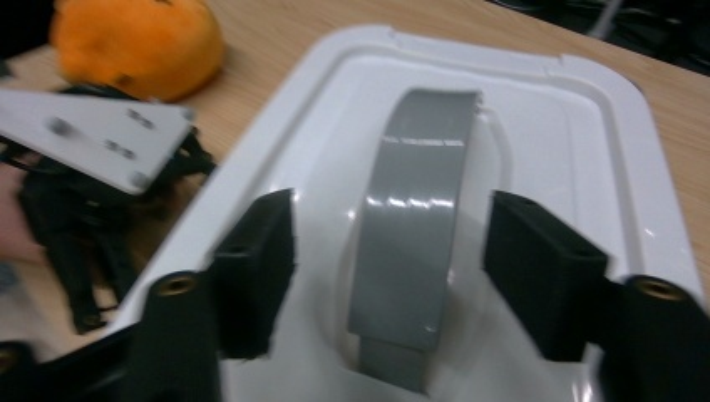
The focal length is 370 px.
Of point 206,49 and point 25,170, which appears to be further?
point 206,49

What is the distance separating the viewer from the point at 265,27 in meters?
0.470

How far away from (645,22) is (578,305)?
2.397m

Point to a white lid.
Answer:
(586, 168)

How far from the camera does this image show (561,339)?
0.249 feet

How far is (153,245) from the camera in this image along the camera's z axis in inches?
10.71

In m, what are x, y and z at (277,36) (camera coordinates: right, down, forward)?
(-0.097, -0.207, 0.456)

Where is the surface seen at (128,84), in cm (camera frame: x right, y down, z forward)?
(-20.5, -10.5, 32.8)

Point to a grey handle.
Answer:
(414, 226)

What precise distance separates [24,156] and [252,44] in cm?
32.7

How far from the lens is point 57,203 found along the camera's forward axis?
0.599ft

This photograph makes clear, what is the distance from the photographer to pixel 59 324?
23.8 centimetres

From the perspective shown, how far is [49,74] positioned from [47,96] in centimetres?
34.0

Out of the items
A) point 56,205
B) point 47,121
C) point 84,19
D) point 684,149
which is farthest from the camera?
point 684,149

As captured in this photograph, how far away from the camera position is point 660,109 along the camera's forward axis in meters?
0.369

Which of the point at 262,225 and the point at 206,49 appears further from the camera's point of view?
the point at 206,49

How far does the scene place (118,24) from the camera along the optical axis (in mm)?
311

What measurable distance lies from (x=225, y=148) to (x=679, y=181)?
1.321 ft

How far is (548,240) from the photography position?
7.7cm
